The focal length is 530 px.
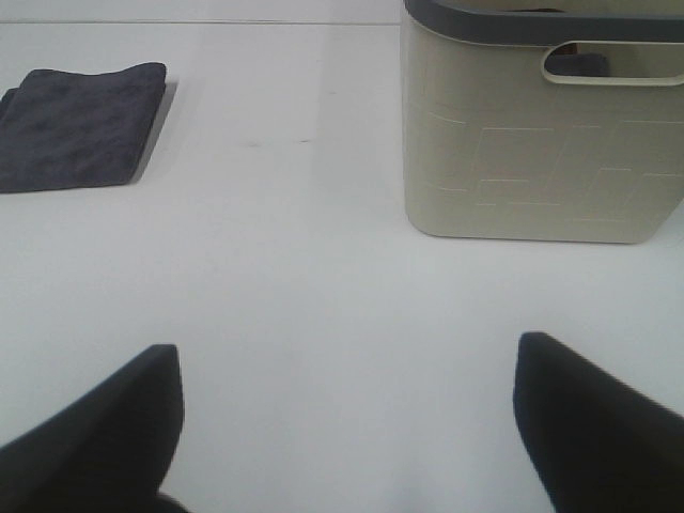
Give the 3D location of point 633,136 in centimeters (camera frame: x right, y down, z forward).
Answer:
(19.2, -6.7, 35.7)

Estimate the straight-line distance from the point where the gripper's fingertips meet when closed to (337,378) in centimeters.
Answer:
27.1

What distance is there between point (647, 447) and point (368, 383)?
0.32 meters

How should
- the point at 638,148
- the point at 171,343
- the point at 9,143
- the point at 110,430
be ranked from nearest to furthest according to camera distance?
the point at 110,430
the point at 638,148
the point at 171,343
the point at 9,143

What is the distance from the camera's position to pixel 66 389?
0.38 metres

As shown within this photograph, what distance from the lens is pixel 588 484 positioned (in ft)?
0.30

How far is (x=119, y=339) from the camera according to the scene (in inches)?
15.94

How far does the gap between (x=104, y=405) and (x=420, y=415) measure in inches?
12.04

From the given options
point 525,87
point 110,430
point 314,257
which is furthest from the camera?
point 314,257

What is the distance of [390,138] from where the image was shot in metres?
0.55

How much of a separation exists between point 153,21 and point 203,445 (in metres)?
0.57

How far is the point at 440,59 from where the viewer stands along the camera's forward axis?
328 millimetres

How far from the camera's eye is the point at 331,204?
492mm

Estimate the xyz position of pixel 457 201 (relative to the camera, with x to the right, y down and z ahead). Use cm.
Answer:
(9.1, -2.9, 42.2)

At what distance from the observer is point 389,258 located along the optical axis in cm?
45.2

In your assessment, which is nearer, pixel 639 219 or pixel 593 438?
pixel 593 438

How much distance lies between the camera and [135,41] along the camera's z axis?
67.5cm

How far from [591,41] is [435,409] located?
24.9 centimetres

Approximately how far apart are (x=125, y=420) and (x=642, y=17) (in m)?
0.32

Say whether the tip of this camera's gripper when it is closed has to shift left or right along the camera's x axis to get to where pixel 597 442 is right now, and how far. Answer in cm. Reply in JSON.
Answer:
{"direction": "right", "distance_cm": 4.1}

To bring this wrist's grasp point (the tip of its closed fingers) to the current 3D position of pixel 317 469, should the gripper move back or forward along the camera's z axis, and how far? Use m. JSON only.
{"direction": "forward", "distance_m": 0.223}

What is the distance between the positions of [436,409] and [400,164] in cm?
24.8

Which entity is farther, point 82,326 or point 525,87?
point 82,326

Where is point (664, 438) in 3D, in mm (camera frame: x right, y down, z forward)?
(45, 28, 76)

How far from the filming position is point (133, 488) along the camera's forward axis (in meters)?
0.10

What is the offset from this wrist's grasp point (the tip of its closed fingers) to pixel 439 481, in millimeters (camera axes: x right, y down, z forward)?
(61, 121, 218)

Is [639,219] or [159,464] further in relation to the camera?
[639,219]
